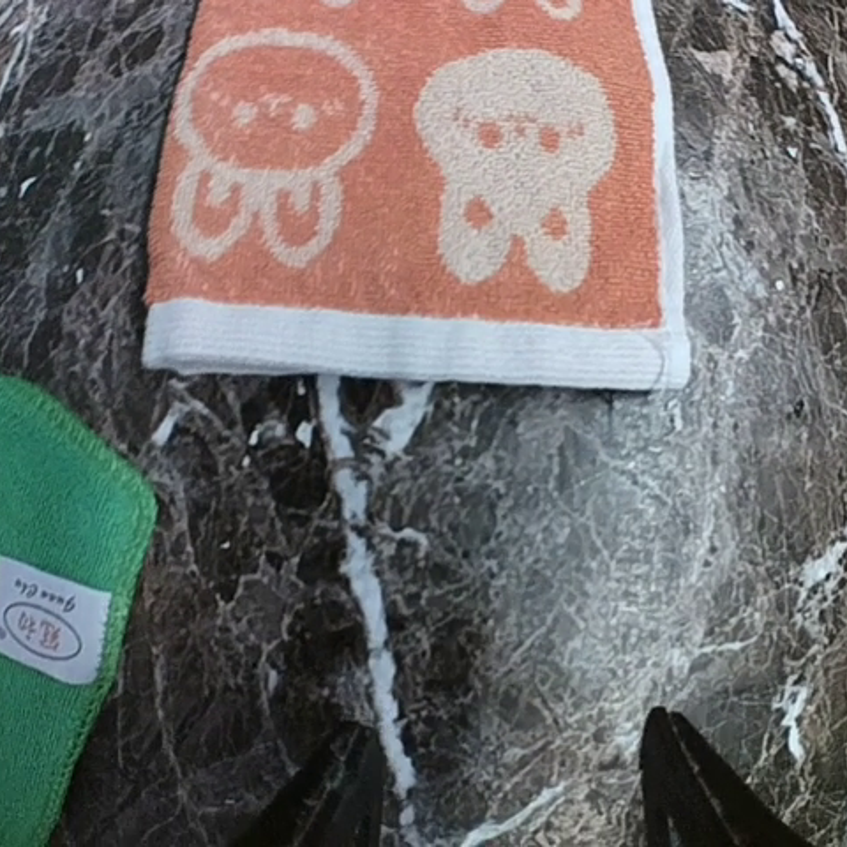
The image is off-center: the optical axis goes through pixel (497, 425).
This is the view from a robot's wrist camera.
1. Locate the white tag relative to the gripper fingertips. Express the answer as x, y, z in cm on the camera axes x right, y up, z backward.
(-10.7, 0.9, -1.6)
